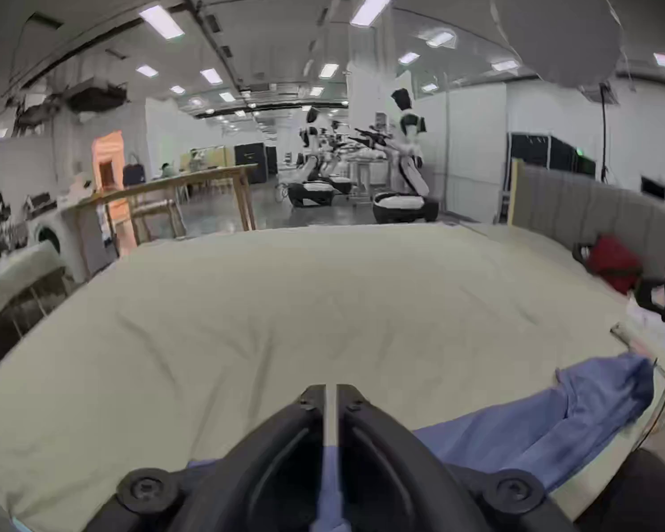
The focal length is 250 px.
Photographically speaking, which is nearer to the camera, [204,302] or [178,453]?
[178,453]

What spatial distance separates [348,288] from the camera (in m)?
0.571

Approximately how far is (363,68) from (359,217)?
4.211 metres

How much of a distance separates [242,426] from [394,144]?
2497mm

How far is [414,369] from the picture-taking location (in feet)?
1.115

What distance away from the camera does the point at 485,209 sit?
265.9 centimetres

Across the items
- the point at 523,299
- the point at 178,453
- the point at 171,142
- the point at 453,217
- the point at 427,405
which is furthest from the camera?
the point at 171,142

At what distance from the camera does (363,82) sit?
485.0 centimetres

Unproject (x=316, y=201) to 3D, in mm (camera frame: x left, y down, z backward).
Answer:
(239, -977, -3770)

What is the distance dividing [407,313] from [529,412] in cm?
28.8

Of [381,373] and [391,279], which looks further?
[391,279]

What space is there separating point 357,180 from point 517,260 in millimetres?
4070

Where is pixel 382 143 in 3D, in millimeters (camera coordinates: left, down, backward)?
(-482, -1190, -2239)

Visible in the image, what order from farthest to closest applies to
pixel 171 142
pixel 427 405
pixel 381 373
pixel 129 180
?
pixel 171 142 → pixel 129 180 → pixel 381 373 → pixel 427 405

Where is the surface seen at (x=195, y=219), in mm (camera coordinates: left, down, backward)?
(2394, -830, -3970)

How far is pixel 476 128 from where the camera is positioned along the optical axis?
2.484 metres

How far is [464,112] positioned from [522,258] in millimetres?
2869

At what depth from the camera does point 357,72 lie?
15.560ft

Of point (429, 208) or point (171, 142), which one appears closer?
point (429, 208)

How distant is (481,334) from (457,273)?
0.264m

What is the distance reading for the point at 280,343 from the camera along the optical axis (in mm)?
398

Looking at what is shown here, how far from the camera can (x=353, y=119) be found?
5.213 m

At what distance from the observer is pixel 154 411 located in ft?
0.810
